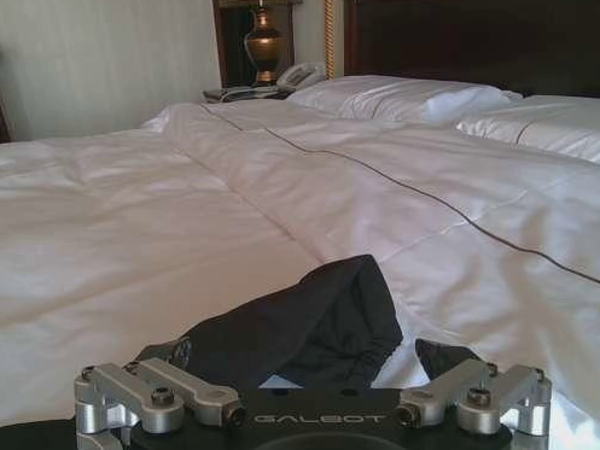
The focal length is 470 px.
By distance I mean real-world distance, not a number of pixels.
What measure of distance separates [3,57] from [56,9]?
474 millimetres

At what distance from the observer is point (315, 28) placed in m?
2.501

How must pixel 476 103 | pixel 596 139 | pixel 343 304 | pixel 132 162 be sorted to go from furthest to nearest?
pixel 476 103 → pixel 132 162 → pixel 596 139 → pixel 343 304

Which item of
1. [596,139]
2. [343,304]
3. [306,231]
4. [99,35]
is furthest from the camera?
[99,35]

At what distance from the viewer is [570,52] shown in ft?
4.546

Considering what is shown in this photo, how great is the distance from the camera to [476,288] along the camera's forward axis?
52.4 cm

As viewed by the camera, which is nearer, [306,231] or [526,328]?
[526,328]

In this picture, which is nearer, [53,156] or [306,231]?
[306,231]

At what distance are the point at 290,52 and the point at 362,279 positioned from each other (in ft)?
8.281

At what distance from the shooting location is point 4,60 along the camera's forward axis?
303.0 cm

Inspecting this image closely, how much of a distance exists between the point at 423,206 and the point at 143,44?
3329 mm

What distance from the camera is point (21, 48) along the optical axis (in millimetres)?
3058

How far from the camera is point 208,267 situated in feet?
2.135

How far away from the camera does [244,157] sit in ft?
3.308

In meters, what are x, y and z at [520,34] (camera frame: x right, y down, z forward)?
(0.683, -0.590, 1.498)

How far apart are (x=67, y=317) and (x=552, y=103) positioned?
49.03 inches

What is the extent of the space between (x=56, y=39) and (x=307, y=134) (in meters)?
2.846

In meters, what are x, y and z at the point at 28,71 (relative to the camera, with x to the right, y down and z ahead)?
(-1.832, -1.035, 3.118)

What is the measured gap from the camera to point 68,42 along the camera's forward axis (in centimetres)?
319.2

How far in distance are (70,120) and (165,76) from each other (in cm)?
77.5

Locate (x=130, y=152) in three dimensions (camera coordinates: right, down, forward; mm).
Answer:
(-480, -205, 1327)

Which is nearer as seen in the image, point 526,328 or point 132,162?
point 526,328

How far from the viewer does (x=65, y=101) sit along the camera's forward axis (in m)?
3.291
